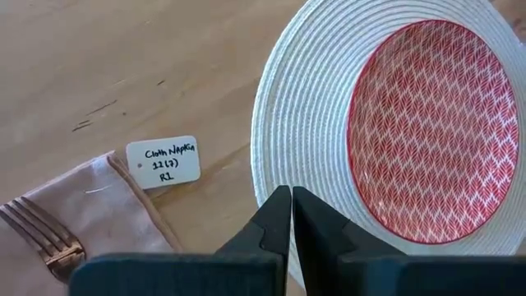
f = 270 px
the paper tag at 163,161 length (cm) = 5
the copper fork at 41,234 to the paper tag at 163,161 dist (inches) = 4
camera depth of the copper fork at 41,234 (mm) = 183
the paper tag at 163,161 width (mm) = 36
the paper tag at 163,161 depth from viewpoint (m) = 0.20
